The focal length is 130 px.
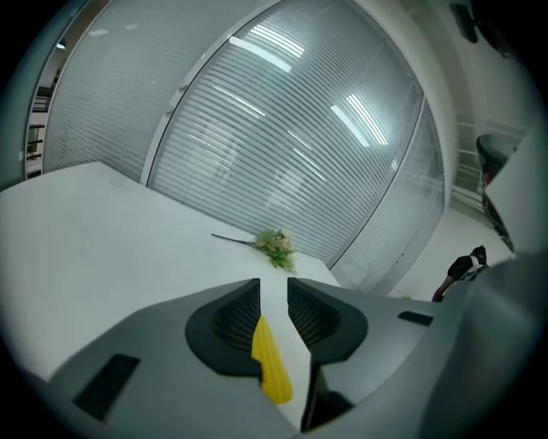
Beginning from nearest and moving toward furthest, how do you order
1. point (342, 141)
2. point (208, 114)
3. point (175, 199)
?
point (208, 114)
point (175, 199)
point (342, 141)

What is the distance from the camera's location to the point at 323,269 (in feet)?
2.054

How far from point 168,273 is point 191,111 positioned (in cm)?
49.5

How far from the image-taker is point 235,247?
0.402m

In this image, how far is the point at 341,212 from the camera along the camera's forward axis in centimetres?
64.7

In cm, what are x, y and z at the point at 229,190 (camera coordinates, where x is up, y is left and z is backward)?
(10.7, 17.5, -47.6)

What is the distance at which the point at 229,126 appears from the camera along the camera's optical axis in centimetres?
37.8

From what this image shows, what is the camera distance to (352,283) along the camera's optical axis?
39.93 inches

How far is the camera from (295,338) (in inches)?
8.76

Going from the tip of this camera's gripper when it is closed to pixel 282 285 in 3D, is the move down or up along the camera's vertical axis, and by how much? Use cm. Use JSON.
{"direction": "down", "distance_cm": 15.0}

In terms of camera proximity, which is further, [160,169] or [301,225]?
[301,225]

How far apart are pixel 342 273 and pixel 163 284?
1.066 meters

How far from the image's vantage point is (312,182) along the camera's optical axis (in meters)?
0.541

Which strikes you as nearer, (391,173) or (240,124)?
(240,124)

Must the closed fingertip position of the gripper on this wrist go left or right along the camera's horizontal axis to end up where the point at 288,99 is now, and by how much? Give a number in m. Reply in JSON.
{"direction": "right", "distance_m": 0.042}

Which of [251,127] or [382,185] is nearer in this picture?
[251,127]

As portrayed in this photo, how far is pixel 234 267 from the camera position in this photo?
325mm

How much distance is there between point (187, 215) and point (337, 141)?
667mm

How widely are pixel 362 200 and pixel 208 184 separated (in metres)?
0.778

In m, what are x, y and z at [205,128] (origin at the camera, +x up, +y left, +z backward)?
(0.311, 0.239, -0.360)

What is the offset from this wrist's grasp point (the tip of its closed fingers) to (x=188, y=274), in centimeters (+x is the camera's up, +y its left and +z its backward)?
(-6.5, 18.7, -11.9)

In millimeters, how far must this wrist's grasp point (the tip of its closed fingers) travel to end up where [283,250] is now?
349

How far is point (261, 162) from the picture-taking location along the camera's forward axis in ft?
1.510

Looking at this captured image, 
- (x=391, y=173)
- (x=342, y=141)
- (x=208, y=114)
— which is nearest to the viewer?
(x=208, y=114)

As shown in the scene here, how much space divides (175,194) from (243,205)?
0.274m

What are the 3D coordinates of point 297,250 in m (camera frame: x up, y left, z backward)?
(-0.175, -0.124, -0.680)

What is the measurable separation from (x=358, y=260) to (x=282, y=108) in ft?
3.499
